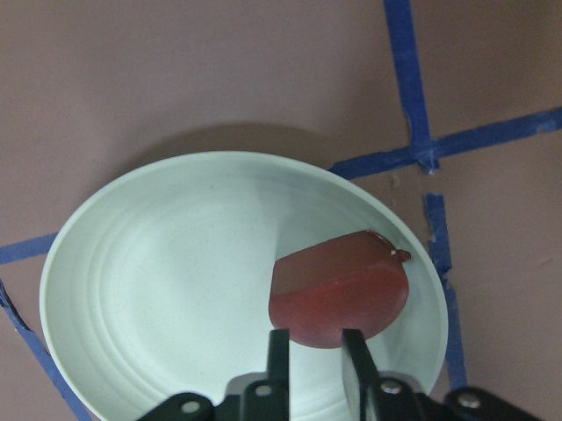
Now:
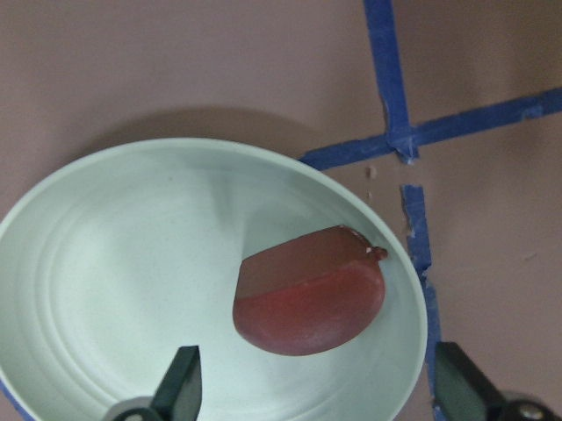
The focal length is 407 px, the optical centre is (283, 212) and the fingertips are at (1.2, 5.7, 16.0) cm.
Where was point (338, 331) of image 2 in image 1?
[365, 326]
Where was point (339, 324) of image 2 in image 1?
[366, 320]
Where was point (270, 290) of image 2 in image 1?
[304, 288]
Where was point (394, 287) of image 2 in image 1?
[417, 287]
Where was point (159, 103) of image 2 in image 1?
[202, 120]
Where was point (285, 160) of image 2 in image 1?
[316, 170]
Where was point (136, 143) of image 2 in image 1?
[184, 156]
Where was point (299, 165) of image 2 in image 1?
[329, 174]
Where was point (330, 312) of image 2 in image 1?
[358, 309]
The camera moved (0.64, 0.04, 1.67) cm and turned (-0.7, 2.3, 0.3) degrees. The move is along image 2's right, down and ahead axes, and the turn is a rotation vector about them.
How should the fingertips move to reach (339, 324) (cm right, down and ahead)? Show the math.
In image 1: (366, 320)
Lens distortion: small
With the camera's turn undone = (366, 320) rotated by (0.7, -2.3, -0.3) degrees = (349, 314)
Parallax in x = 349 - 339 = 10 px
Pixels from centre = 349 - 283 = 66 px
Depth = (focal length * move right - pixels from centre * move ahead) / parallax = (407 * 0.64 - 66 * 1.67) / 10 = (260.48 - 110.22) / 10 = 150.26 / 10 = 15.0 cm
Right of the camera = (x - centre x) * depth / focal length = (339 - 283) * 15.0 / 407 = 2.1 cm
Down from the camera = (y - centre y) * depth / focal length = (324 - 212) * 15.0 / 407 = 4.1 cm
Offset = (right, down, depth) - fingertips = (2.1, 4.1, 15.0) - (1.2, 5.7, 16.0) = (0.9, -1.6, -1.0) cm
Between the fingers? maybe
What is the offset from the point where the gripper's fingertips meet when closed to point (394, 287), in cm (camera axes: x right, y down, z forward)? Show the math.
In image 1: (417, 287)
Lens distortion: small
With the camera's turn undone = (417, 287) rotated by (0.7, -2.3, -0.3) degrees = (399, 280)
Parallax in y = 280 - 287 = -7 px, too small to triangulate
Estimated depth ~ 18.3 cm
Right of the camera = (x - centre x) * depth / focal length = (394 - 283) * 18.3 / 407 = 5.0 cm
Down from the camera = (y - centre y) * depth / focal length = (287 - 212) * 18.3 / 407 = 3.4 cm
Offset = (right, down, depth) - fingertips = (5.0, 3.4, 18.3) - (1.2, 5.7, 16.0) = (3.8, -2.3, 2.3) cm
Between the fingers? no
